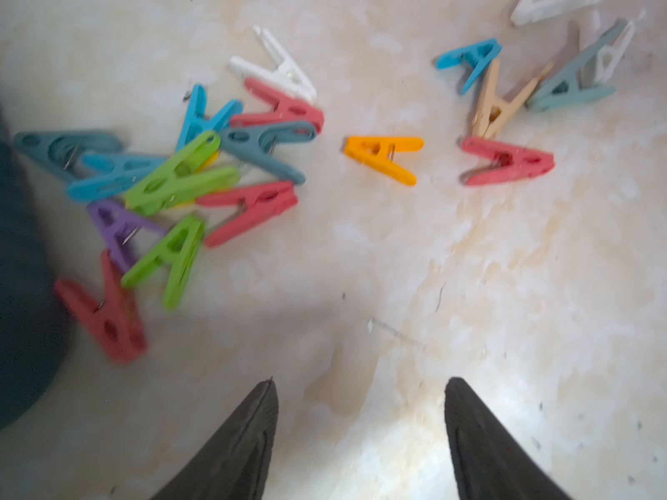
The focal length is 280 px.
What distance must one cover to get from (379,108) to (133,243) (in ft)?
0.550

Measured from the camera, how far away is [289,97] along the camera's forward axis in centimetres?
17.4

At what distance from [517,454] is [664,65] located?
301mm

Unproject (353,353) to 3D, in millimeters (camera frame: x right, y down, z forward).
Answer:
(12, 52, 154)

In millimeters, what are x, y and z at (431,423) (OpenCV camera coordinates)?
(52, 85, 146)

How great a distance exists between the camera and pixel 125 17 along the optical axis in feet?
0.658

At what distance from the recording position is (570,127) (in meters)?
0.179

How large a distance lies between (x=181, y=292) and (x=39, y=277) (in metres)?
0.062

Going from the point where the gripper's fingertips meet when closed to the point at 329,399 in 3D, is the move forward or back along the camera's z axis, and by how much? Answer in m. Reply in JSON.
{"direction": "forward", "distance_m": 0.053}

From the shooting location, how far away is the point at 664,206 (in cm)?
16.6

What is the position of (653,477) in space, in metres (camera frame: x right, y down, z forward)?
(0.170, 0.113, 0.138)

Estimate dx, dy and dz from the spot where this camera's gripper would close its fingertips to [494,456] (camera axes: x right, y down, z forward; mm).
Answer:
(29, -4, -34)

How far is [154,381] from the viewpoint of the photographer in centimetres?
15.3

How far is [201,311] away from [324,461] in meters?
0.097

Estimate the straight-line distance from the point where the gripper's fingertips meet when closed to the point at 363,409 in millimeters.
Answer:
61

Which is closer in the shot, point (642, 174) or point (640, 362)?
point (640, 362)

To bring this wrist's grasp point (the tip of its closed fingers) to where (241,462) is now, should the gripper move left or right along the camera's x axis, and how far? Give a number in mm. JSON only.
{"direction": "left", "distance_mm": 31}

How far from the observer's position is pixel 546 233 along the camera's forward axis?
16.5 centimetres

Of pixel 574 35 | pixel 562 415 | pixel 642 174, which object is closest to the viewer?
pixel 562 415

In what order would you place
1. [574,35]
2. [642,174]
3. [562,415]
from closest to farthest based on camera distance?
[562,415]
[642,174]
[574,35]

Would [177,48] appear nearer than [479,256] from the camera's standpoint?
No

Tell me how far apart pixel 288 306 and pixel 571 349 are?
16.3 centimetres

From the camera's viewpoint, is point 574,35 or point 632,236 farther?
point 574,35

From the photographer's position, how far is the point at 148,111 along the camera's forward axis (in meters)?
0.185

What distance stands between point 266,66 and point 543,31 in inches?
8.20

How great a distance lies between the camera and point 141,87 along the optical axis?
189 mm

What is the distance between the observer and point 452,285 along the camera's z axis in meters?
0.160
